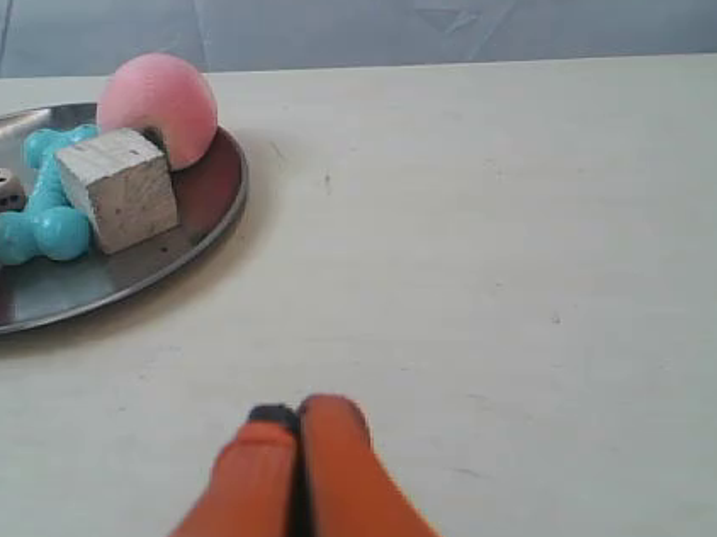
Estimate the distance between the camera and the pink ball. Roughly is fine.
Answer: Approximately 52 cm.
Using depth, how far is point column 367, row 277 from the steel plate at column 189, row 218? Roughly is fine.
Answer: Around 13 cm.
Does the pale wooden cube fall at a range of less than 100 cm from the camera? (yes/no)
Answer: yes
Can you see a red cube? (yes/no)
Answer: no
